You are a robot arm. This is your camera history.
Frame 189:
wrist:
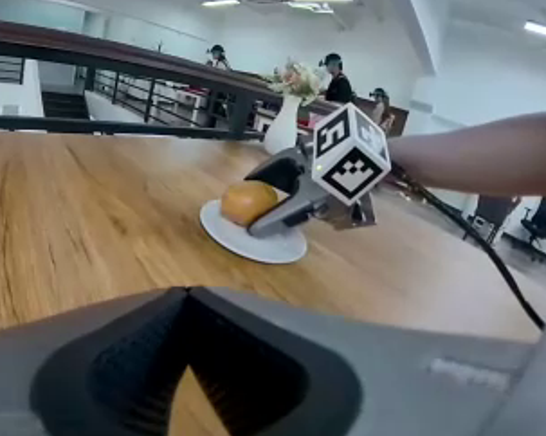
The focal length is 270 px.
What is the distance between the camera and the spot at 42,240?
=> About 0.21 meters.
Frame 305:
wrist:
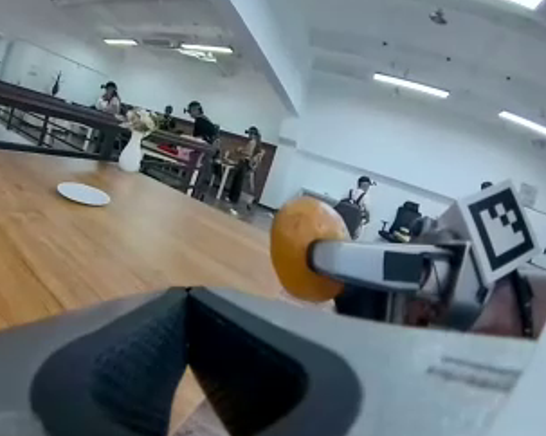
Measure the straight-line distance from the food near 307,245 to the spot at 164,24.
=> About 6.04 meters.
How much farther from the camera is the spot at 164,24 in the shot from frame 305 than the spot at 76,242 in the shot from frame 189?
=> 4.08 meters.
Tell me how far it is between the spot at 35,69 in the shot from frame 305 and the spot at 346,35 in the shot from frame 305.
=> About 6.17 meters.
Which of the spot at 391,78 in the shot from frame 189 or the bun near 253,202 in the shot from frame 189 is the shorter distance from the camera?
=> The bun near 253,202 in the shot from frame 189.
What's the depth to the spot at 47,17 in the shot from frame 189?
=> About 3.20 meters.
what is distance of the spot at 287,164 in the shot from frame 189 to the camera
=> About 0.41 meters.
